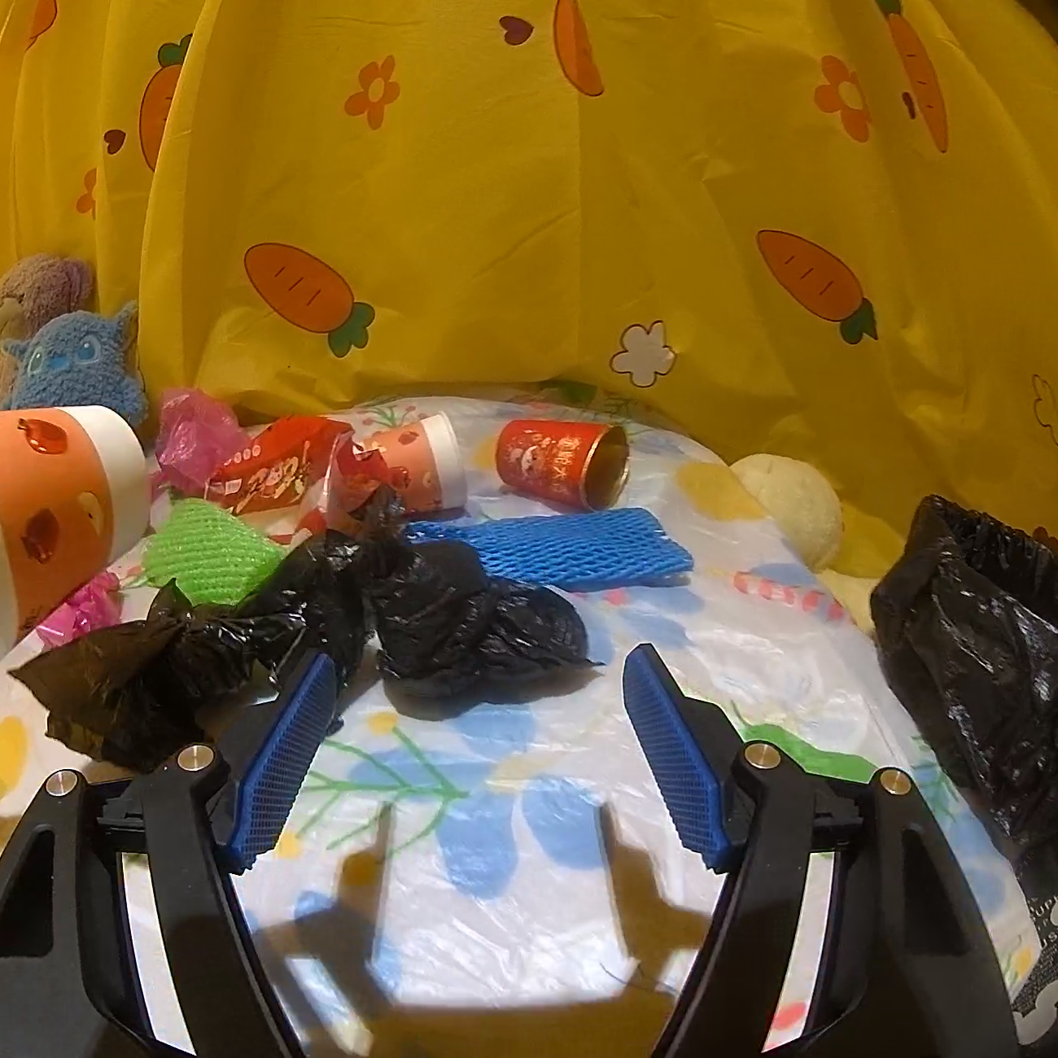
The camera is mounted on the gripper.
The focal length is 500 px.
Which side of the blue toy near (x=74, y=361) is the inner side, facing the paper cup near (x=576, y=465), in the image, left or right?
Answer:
right
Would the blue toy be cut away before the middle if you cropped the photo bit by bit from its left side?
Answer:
yes
